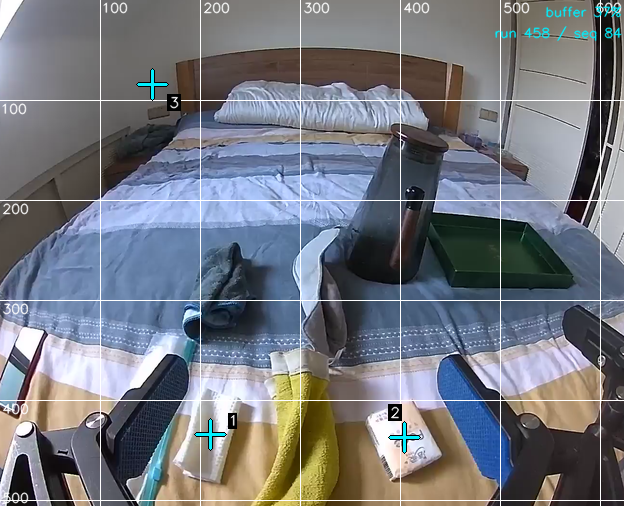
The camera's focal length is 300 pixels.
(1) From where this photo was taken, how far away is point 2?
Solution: 8.9 inches
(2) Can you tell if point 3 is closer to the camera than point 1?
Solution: Nope
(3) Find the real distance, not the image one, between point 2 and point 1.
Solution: 7.4 inches
